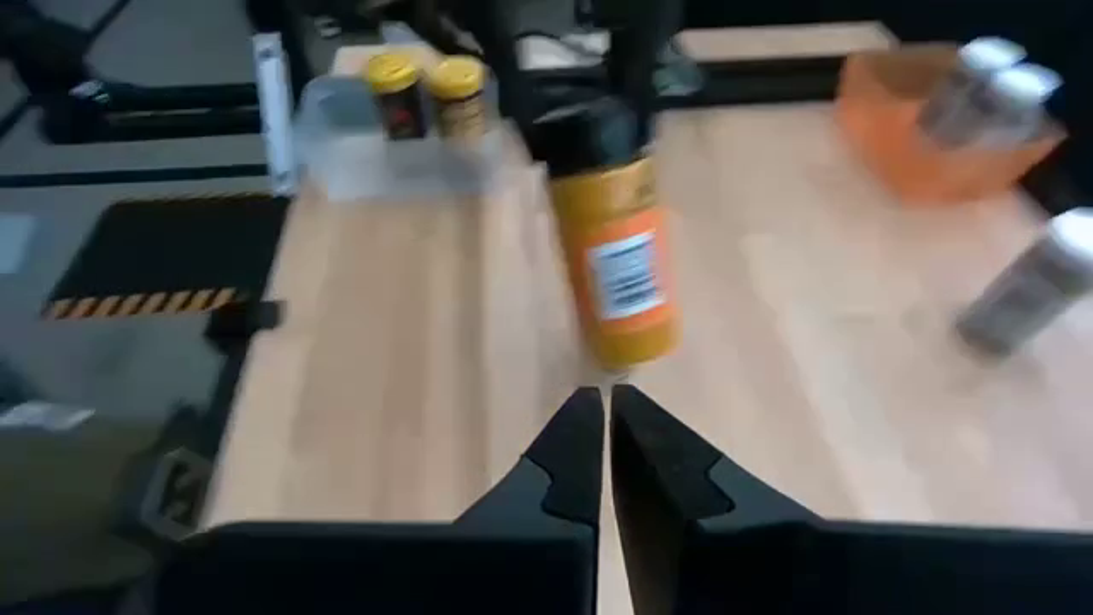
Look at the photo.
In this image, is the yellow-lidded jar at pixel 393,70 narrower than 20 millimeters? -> No.
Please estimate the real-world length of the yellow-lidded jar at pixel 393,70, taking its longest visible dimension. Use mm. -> About 74 millimeters.
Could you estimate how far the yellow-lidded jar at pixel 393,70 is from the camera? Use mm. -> About 469 millimeters.
